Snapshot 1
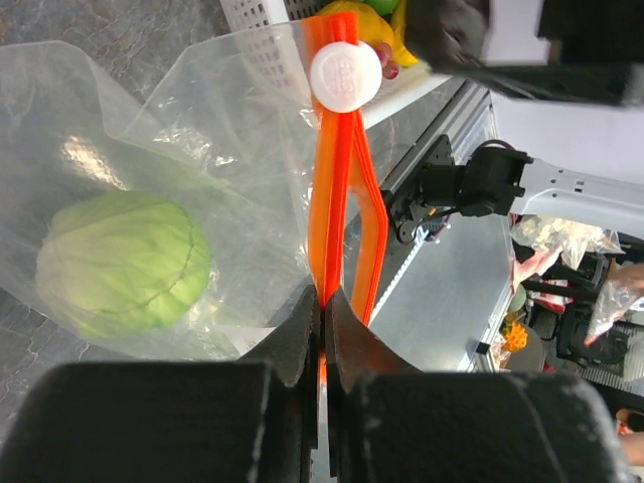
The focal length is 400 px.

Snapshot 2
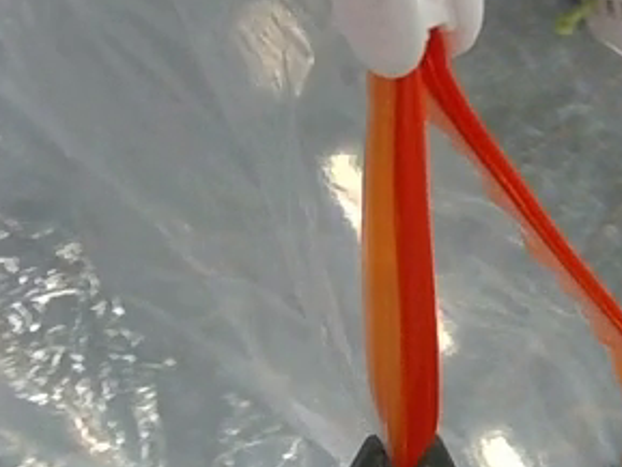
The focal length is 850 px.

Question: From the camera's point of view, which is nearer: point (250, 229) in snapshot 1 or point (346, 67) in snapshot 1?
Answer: point (346, 67) in snapshot 1

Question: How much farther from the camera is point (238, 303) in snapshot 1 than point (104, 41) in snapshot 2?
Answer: 4.3 inches

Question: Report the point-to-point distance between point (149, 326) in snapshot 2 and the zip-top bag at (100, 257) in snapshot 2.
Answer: 1.2 inches

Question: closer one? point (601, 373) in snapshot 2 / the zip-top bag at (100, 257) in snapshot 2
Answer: the zip-top bag at (100, 257) in snapshot 2

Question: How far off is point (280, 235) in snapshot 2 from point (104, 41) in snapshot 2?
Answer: 3.3 inches

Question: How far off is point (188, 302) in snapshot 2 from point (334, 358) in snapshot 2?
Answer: 2.4 inches

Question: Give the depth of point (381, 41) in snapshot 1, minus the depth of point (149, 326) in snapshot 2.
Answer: 3.3 inches

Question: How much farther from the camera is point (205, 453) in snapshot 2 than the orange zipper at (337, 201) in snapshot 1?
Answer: 7.9 inches

